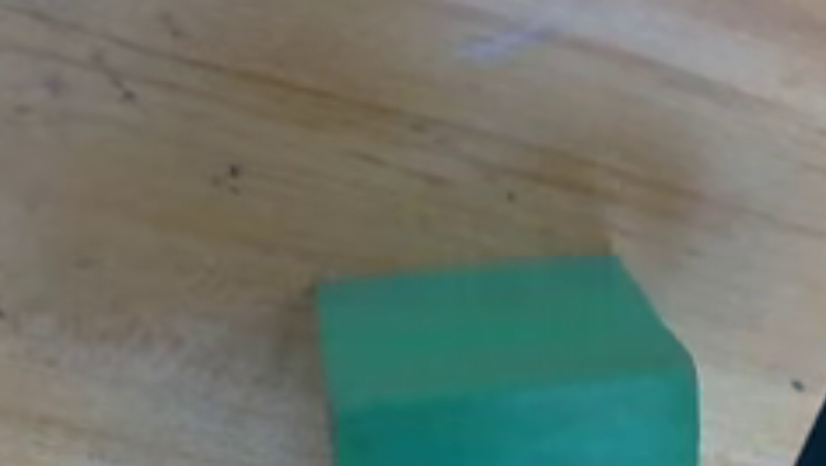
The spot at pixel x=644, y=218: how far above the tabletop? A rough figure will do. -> 0 inches.
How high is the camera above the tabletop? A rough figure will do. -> 7 inches.
